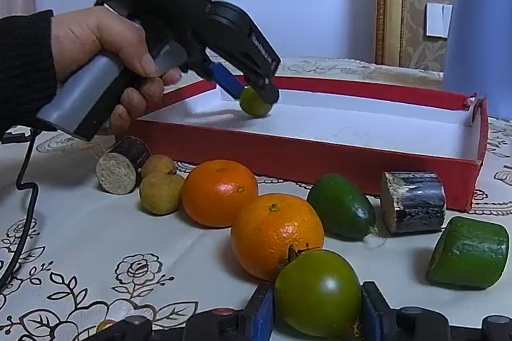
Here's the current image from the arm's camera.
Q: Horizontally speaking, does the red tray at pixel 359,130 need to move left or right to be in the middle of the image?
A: left
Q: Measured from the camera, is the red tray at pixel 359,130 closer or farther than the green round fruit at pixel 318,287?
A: farther
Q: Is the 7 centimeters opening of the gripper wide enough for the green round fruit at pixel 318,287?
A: yes
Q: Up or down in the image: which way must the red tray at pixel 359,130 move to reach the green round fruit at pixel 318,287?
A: down
